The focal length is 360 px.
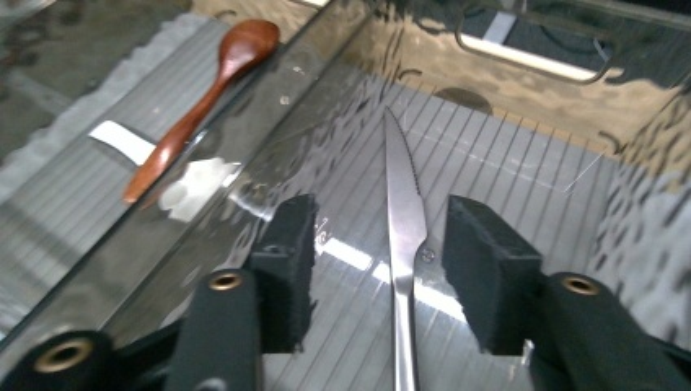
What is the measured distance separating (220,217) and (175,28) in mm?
217

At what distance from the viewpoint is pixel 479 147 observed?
22.2 cm

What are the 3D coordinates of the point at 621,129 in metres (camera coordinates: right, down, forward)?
(0.164, -0.039, 0.209)

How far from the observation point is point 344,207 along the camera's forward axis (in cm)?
20.8

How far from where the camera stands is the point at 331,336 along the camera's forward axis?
174 millimetres

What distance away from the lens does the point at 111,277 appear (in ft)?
0.435

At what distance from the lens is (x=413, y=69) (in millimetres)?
250

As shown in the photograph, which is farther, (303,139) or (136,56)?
(136,56)

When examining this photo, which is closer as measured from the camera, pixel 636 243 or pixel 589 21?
pixel 636 243

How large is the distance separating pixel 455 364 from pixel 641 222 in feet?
0.335

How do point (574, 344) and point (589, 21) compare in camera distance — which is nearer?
point (574, 344)

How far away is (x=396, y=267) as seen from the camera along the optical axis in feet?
0.609

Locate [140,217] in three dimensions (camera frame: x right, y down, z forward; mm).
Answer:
(-77, 8, 132)

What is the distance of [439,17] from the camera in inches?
8.46

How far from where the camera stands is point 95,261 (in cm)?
12.2

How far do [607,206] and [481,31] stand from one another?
12.3 centimetres

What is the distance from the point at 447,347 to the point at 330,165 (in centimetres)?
11.7

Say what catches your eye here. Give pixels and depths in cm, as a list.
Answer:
- knife [406,220]: 19.9 cm
